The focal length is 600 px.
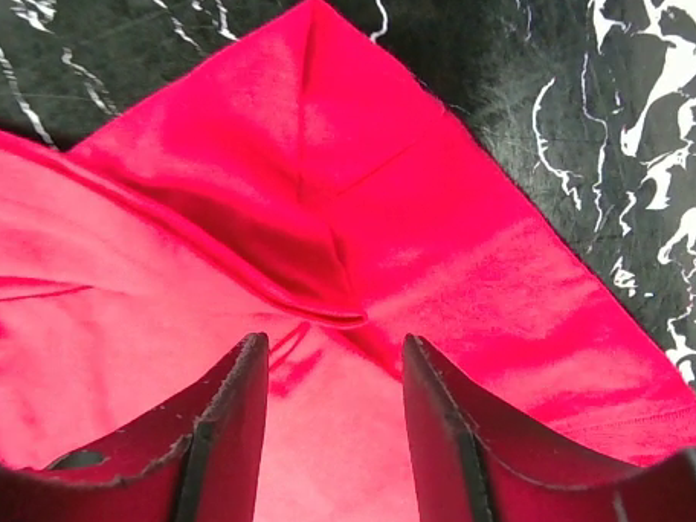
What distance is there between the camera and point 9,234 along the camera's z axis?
18.7 cm

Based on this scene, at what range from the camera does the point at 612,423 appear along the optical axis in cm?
19.9

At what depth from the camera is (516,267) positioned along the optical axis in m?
0.186

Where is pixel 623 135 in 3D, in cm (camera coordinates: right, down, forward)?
(8.1, -3.7, 17.7)

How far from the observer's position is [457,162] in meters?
0.175

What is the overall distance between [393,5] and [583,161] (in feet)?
0.239

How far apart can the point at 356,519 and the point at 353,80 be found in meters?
0.162

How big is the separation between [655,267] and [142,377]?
0.178m

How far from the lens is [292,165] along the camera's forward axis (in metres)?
0.182

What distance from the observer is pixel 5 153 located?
18.2cm

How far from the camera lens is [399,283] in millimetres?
194

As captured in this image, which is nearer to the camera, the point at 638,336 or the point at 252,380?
the point at 252,380

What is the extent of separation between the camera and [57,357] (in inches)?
8.42

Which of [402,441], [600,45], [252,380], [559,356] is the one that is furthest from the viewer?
[402,441]

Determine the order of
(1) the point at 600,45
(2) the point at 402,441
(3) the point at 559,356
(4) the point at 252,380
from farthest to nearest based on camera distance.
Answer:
(2) the point at 402,441 → (3) the point at 559,356 → (1) the point at 600,45 → (4) the point at 252,380

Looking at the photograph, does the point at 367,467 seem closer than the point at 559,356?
No

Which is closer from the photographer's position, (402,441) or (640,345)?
(640,345)

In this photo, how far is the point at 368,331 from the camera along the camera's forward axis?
0.656 feet

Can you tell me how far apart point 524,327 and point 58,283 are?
6.12 inches

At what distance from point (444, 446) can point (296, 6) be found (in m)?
0.127

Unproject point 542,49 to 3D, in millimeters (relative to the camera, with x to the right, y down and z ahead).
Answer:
(55, -60, 171)

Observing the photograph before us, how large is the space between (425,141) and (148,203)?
8.6 centimetres

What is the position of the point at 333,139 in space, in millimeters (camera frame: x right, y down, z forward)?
(-4, -36, 177)
